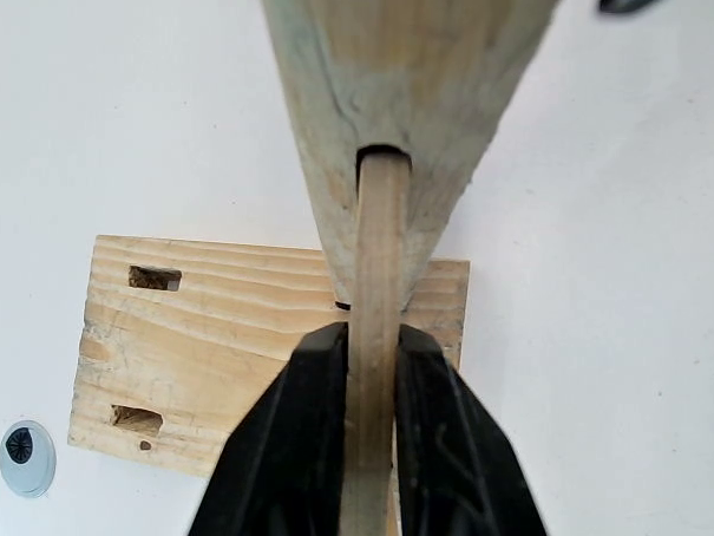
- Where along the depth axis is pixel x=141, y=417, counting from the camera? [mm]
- 163mm.
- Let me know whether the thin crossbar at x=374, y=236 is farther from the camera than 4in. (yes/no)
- No.
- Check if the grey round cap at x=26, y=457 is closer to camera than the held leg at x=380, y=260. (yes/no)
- No.
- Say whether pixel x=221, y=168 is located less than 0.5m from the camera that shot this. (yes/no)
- Yes.
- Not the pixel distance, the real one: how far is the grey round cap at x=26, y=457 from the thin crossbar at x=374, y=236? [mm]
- 305mm.
